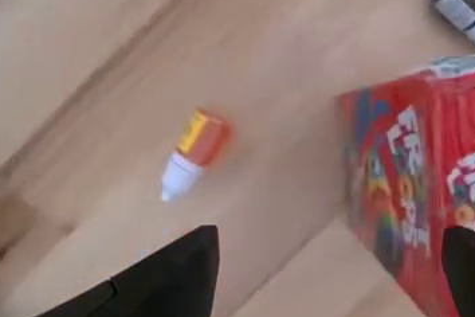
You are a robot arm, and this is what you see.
Which side edge, right or left, would the red cereal box at pixel (x=466, y=198) leave the frame through if it took the longest horizontal path out?
left
When swapping the dark bottle at pixel (x=468, y=8) and the orange-capped bottle at pixel (x=195, y=149), which object travels toward the left of the frame: the orange-capped bottle at pixel (x=195, y=149) or the dark bottle at pixel (x=468, y=8)?
the dark bottle
To push the orange-capped bottle at pixel (x=195, y=149) toward the dark bottle at pixel (x=468, y=8), which side of the orange-capped bottle at pixel (x=195, y=149) does my hand go on, left or right, from the camera's view?
left
